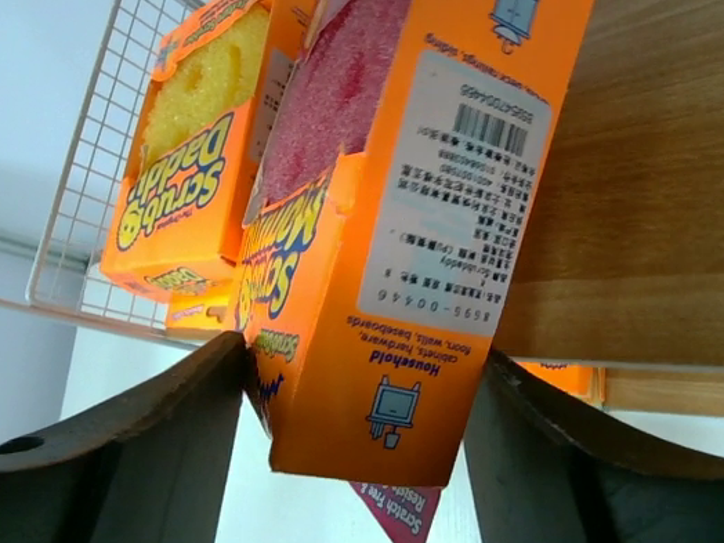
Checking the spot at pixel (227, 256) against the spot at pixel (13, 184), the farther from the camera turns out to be the spot at pixel (13, 184).
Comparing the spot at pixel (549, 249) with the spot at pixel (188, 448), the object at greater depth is the spot at pixel (549, 249).
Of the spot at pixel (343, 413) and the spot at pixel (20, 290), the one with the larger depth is the spot at pixel (20, 290).
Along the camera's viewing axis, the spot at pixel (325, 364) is 10.0 cm out.
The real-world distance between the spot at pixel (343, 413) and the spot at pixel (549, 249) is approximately 8.2 cm.
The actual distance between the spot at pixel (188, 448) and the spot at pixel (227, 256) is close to 9.8 cm.
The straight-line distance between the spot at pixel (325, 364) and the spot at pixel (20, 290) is 103.4 cm.
